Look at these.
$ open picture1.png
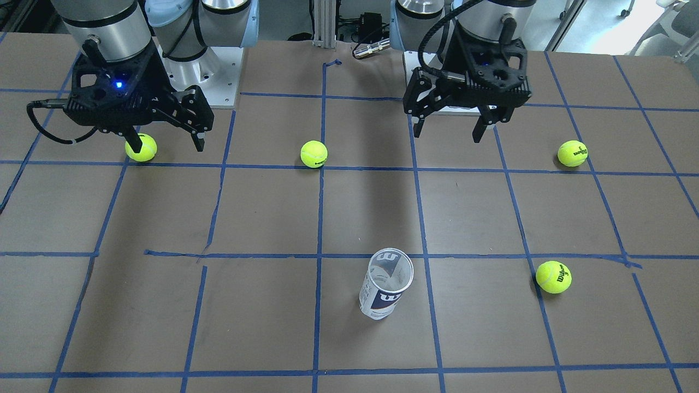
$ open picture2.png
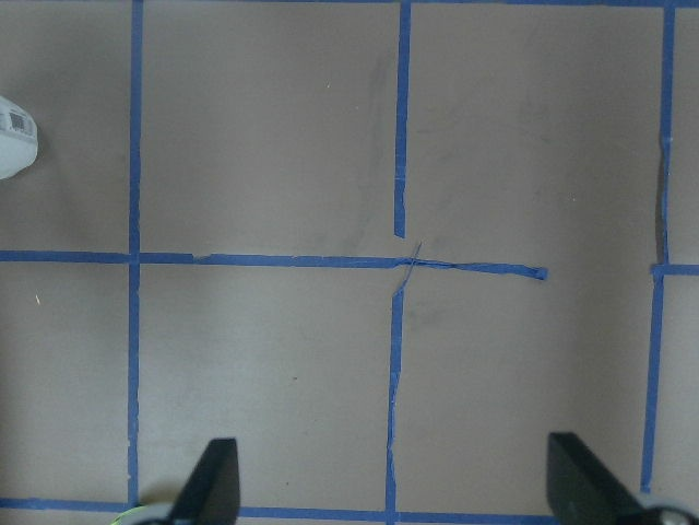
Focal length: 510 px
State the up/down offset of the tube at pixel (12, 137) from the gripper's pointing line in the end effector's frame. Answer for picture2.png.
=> 13.5 centimetres up in the wrist view.
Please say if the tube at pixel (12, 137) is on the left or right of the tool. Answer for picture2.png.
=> Left!
